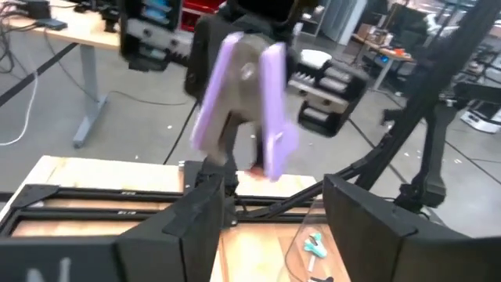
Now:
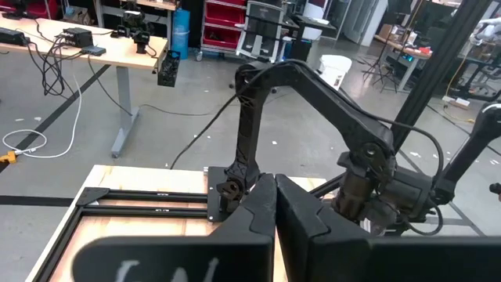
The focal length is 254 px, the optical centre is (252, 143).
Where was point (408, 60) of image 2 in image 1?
[383, 61]
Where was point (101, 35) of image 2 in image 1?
[62, 8]
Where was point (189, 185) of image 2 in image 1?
[161, 182]
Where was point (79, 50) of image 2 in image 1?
[33, 22]
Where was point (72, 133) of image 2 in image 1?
[25, 119]
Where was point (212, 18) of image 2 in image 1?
[190, 3]
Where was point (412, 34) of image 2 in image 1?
[389, 35]
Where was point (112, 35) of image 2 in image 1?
[76, 9]
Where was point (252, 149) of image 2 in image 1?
moved
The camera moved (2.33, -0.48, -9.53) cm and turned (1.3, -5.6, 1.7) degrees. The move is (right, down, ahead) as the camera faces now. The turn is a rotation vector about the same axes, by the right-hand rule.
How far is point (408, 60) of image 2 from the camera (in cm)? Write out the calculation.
Same point in image 1: (383, 61)
Lens distortion: small
With the camera's turn undone = (383, 61) rotated by (-1.3, 5.6, -1.7) degrees = (412, 58)
Parallax in x = 412 - 408 = 4 px, too small to triangulate
Estimated depth ≈ 487.7 cm
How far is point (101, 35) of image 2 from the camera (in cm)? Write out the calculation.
Same point in image 1: (62, 8)
Lens distortion: small
With the camera's turn undone = (62, 8) rotated by (-1.3, 5.6, -1.7) degrees = (97, 29)
Parallax in y = 29 - 35 = -6 px, too small to triangulate
Estimated depth ≈ 196.1 cm
